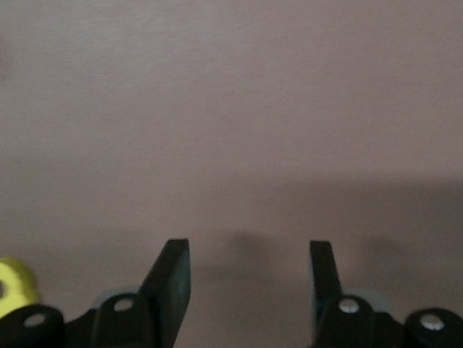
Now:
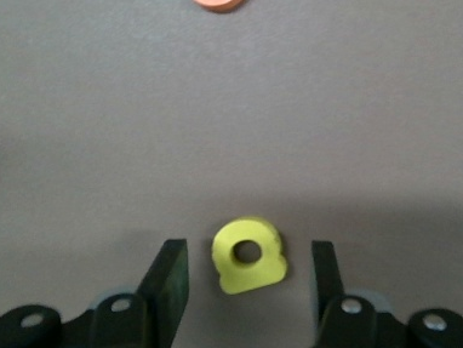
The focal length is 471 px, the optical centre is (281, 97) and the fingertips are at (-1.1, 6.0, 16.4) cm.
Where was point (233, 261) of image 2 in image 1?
out of view
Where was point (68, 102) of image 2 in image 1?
out of view
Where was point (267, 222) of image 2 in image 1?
[14, 262]
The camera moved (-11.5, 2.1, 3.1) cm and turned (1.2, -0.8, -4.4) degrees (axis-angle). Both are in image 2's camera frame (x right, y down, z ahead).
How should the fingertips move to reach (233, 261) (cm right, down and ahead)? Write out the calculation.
Match in image 1: out of view, so can't triangulate
Depth by eye ≈ 17.1 cm
Right of the camera = (x − centre x) × depth ÷ focal length = (233 − 281) × 17.1 ÷ 471 = -1.7 cm
Down from the camera = (y − centre y) × depth ÷ focal length = (261 − 97) × 17.1 ÷ 471 = 6.0 cm
From the fingertips = (right, down, depth) − fingertips = (-1.7, 6.0, 17.1) − (-1.1, 6.0, 16.4) = (-0.6, 0.0, 0.7) cm
Between the fingers? maybe
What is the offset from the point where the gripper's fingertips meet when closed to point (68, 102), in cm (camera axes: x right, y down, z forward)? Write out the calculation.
Match in image 1: out of view, so can't triangulate
Depth by eye ≈ 18.3 cm
Right of the camera = (x − centre x) × depth ÷ focal length = (68 − 281) × 18.3 ÷ 471 = -8.3 cm
Down from the camera = (y − centre y) × depth ÷ focal length = (102 − 97) × 18.3 ÷ 471 = 0.2 cm
From the fingertips = (right, down, depth) − fingertips = (-8.3, 0.2, 18.3) − (-1.1, 6.0, 16.4) = (-7.2, -5.8, 1.9) cm
Between the fingers? no
